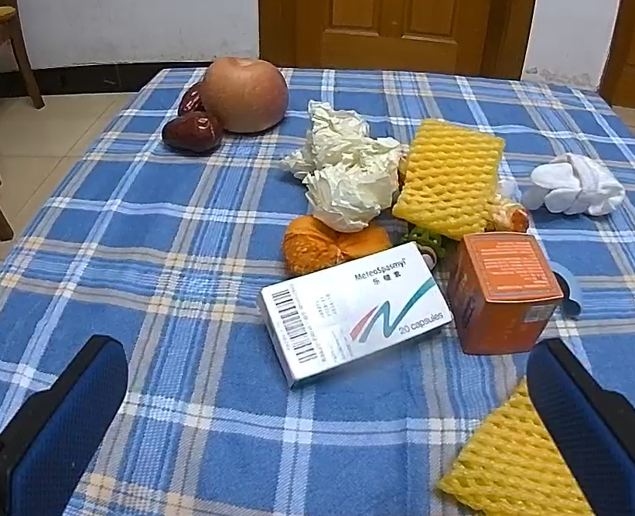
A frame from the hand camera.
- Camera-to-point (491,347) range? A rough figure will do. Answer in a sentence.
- The z-distance from the camera to point (491,347) is 23 cm.
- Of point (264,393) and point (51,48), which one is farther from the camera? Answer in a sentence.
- Measured from the camera, the farther of point (51,48) and point (264,393) is point (51,48).
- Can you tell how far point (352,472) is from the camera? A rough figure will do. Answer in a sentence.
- Along the camera's viewing axis, point (352,472) is 19 cm out.
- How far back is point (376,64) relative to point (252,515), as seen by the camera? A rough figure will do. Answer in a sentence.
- The additional distance from the camera to point (376,64), beyond point (252,515), is 162 cm.
